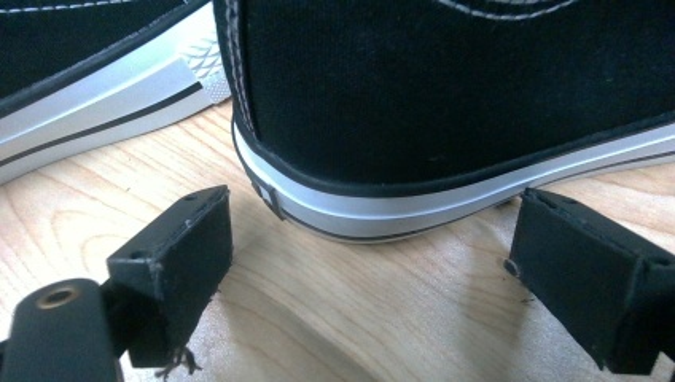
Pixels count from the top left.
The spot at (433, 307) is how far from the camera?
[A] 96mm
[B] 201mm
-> [A]
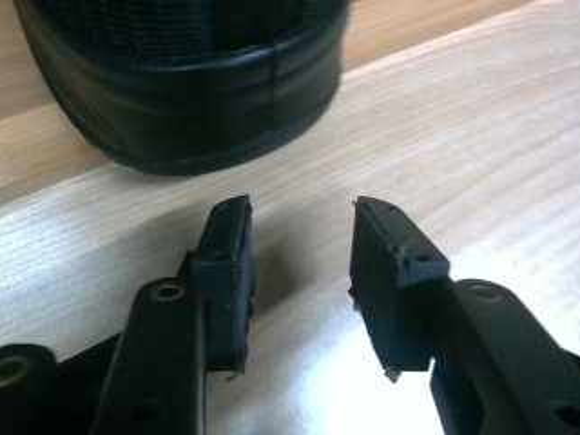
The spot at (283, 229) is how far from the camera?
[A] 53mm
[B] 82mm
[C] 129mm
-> [C]
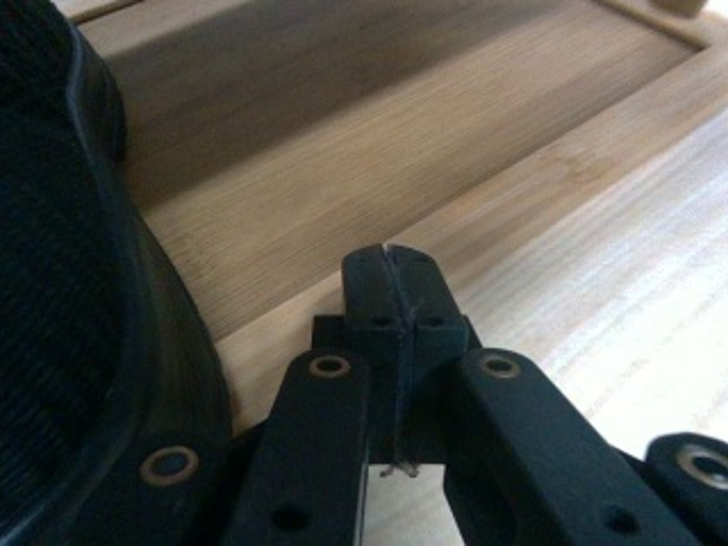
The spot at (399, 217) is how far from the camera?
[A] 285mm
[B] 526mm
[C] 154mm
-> [C]
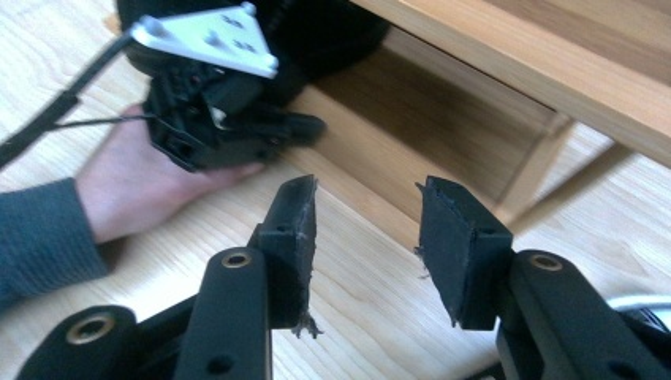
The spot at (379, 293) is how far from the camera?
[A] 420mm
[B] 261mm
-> [B]
